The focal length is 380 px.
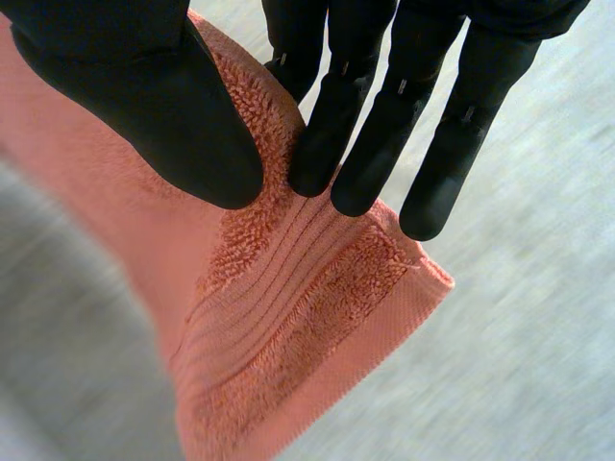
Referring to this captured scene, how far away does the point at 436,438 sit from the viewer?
0.476 meters

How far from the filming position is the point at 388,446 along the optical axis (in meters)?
0.471

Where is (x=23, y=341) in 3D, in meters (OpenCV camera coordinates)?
(-0.356, 0.145, 0.476)

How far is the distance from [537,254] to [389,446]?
333mm

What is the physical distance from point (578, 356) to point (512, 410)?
0.396 ft

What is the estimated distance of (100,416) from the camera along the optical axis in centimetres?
46.3

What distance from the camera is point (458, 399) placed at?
48.9 centimetres

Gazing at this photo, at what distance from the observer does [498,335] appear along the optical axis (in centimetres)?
51.0

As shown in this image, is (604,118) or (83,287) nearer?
(83,287)

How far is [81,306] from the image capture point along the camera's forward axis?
1.603ft

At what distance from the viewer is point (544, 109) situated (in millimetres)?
589

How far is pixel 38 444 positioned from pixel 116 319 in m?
0.166

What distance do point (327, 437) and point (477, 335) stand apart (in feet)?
0.783

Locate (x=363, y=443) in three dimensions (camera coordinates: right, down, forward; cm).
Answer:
(7.5, 27.1, 47.1)

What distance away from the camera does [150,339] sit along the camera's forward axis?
48.5cm

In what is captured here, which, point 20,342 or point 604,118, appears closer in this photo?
point 20,342

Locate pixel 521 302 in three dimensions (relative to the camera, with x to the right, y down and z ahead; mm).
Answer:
(301, 104, 521)

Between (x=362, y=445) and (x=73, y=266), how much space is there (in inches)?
17.30

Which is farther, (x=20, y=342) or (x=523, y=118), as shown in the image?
(x=523, y=118)

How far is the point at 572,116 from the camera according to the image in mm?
591

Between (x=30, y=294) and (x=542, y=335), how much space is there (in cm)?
68.6
